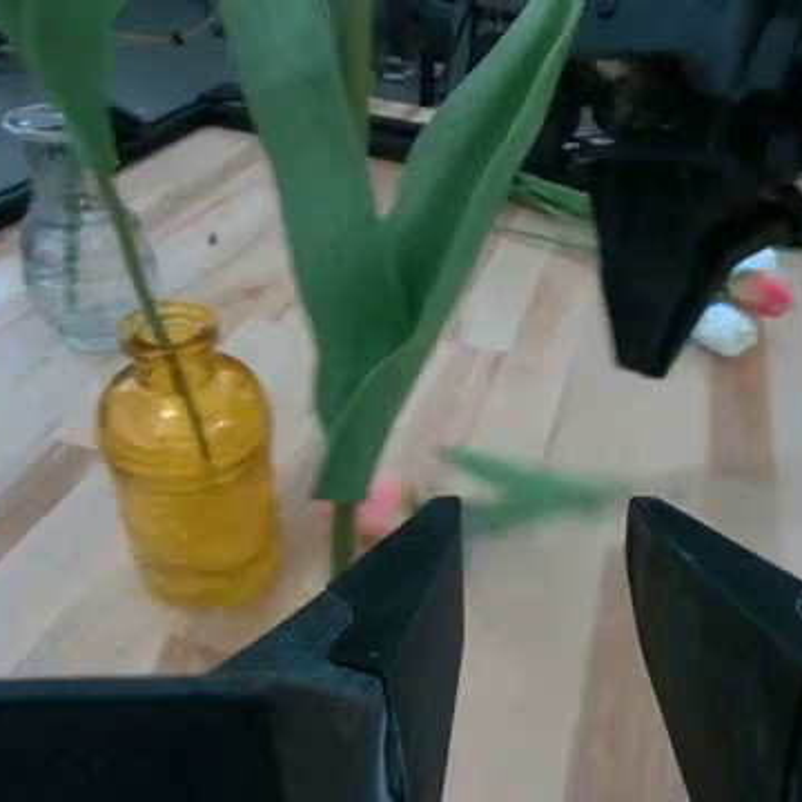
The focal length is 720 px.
After rotating the image 180 degrees, does the yellow vase at (197,502) appear to the left of the leaf at (468,152)?
Options: no | yes
Answer:
no
If the rule is 'grab the yellow vase at (197,502) unless it is closer to the camera than the leaf at (468,152)', should the yellow vase at (197,502) be grabbed?
Options: yes | no
Answer:
yes
Ranked by vertical place in the image, with rank 1 nearest the top edge, which of the leaf at (468,152) or the yellow vase at (197,502) has the higher-numbered rank?
Options: the leaf | the yellow vase
Answer:
the yellow vase
If this image loads line by line from the bottom up, which of the yellow vase at (197,502) or the leaf at (468,152) appears on screen first?
Options: the leaf | the yellow vase
Answer:
the yellow vase
As the wrist camera sees it, which direction, right or left, brings the gripper toward contact with the yellow vase at (197,502)?
Options: right | left
Answer:
left
